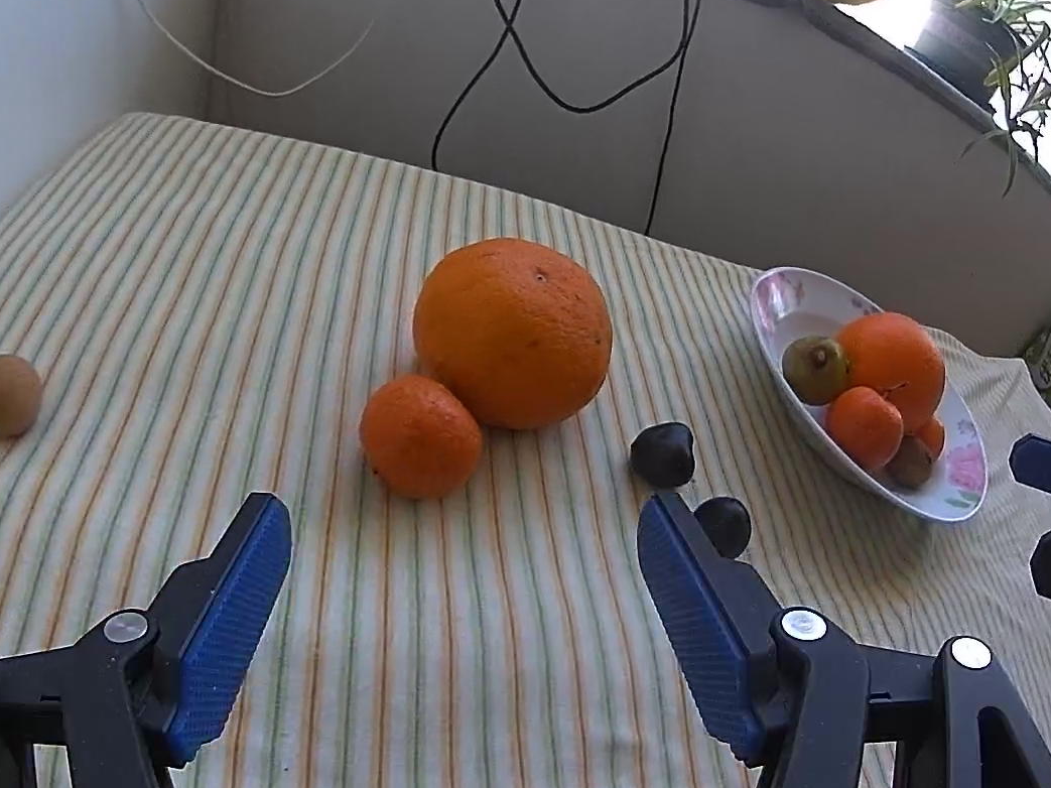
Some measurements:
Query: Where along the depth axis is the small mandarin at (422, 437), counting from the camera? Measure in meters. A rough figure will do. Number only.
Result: 0.18
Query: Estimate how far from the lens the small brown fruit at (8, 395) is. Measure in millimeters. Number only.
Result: 153
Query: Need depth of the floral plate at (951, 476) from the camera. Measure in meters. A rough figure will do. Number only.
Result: 0.25
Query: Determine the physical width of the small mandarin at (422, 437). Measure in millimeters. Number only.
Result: 40
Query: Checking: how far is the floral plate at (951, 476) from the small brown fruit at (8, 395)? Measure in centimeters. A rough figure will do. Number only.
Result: 41
